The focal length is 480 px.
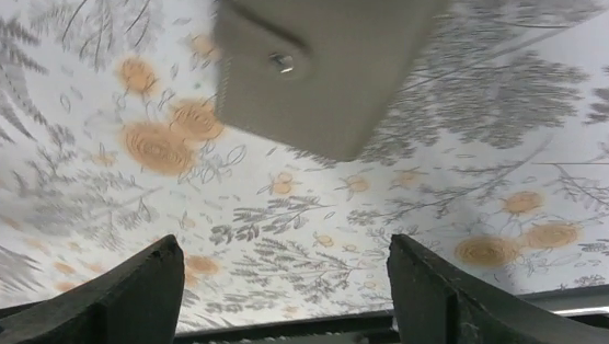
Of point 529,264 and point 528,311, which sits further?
point 529,264

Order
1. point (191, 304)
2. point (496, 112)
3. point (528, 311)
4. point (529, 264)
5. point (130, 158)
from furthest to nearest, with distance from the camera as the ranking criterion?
1. point (191, 304)
2. point (529, 264)
3. point (130, 158)
4. point (496, 112)
5. point (528, 311)

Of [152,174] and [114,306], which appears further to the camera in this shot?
[152,174]

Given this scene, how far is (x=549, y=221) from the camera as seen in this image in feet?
0.923

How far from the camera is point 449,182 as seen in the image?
26.7 cm

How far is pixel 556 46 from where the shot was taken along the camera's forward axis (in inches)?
7.65

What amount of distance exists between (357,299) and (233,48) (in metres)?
0.266

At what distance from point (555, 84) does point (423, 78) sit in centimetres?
5.6

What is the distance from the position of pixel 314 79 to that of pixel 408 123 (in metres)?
0.061

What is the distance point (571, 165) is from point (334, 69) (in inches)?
5.38

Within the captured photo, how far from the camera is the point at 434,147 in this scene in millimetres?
248

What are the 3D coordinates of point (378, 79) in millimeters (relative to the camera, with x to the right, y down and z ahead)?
(31, -39, 202)

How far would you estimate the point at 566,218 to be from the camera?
27.6 cm

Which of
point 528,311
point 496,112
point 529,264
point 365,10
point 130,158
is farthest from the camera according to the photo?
point 529,264

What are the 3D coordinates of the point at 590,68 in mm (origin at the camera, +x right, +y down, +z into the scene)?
(118, -43, 200)

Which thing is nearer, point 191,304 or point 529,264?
point 529,264

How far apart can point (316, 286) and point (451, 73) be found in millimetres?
233

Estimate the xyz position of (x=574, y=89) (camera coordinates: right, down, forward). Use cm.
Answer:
(11.7, -3.6, 20.9)

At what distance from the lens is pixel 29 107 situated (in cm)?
27.1

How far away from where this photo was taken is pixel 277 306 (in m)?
0.433

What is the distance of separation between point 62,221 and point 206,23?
246 mm

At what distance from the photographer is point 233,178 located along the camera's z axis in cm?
29.4

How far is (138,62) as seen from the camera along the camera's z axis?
9.15 inches
